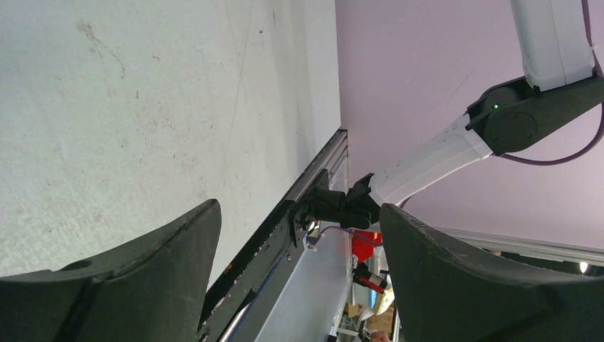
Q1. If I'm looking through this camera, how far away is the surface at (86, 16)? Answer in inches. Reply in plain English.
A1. The surface at (86, 16) lies at roughly 7.8 in from the camera.

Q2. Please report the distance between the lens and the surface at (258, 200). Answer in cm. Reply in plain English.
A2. In camera coordinates, the surface at (258, 200) has a depth of 43.5 cm.

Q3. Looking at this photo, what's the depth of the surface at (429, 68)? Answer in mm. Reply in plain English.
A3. The camera is separated from the surface at (429, 68) by 712 mm.

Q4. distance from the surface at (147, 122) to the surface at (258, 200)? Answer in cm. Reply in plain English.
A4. A string stretched from the surface at (147, 122) to the surface at (258, 200) would measure 21.3 cm.

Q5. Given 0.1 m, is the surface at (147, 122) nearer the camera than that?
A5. nope

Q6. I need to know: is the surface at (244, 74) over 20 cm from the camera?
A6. yep

